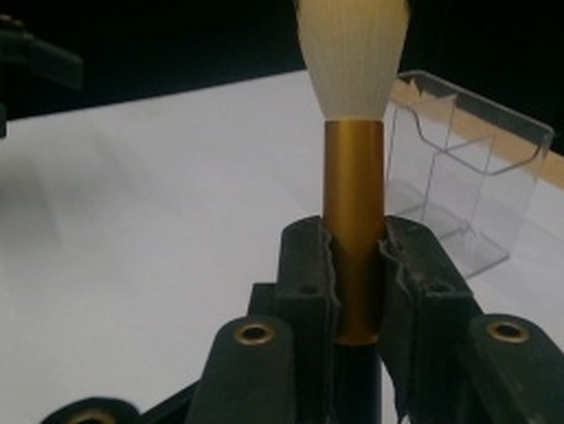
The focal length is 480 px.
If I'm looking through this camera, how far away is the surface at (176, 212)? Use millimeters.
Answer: 392 millimeters
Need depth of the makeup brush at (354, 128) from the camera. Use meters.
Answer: 0.091 meters
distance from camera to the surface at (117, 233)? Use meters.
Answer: 0.369 meters
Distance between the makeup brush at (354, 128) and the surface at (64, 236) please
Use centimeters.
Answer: 32.8 centimeters
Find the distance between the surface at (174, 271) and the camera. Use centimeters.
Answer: 33.4 centimeters
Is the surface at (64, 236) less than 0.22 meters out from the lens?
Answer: no
